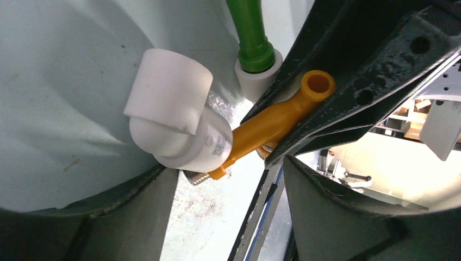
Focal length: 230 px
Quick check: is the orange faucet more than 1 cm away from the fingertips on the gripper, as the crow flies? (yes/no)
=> Yes
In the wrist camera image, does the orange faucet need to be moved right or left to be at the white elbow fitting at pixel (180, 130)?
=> Left
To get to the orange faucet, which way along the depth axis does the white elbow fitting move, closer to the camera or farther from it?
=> Farther
